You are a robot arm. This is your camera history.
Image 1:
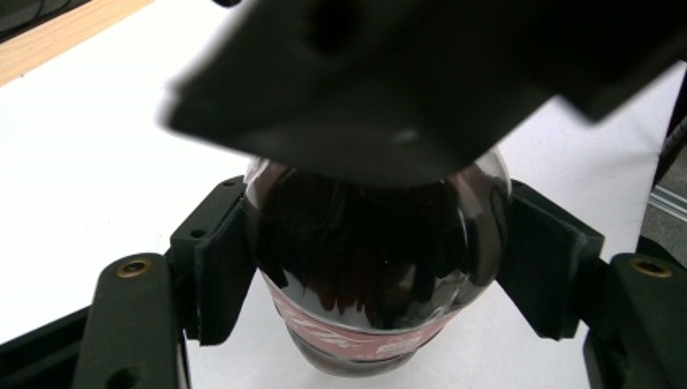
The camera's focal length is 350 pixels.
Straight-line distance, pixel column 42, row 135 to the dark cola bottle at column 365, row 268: 12.8 inches.
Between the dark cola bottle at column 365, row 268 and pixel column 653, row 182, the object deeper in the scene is pixel column 653, row 182.
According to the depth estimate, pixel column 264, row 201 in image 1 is 3.2 inches from the camera.
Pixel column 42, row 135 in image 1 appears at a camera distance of 11.0 inches.
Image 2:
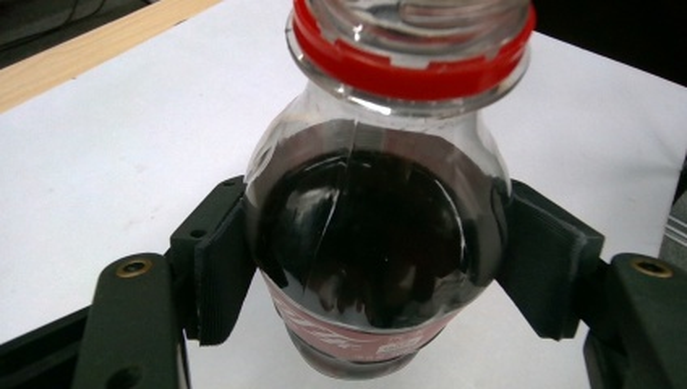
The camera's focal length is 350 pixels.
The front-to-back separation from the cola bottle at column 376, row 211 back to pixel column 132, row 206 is 7.4 inches.
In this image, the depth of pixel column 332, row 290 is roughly 3.0 inches.
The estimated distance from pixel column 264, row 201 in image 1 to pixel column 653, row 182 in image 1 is 13.2 inches.
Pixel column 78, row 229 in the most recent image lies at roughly 9.8 inches from the camera.
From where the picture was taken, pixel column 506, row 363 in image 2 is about 8.4 inches away.
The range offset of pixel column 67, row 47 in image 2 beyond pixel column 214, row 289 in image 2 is 12.5 inches.
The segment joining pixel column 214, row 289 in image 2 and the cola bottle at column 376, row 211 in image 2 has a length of 1.5 inches.
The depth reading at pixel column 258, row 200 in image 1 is 3.3 inches.
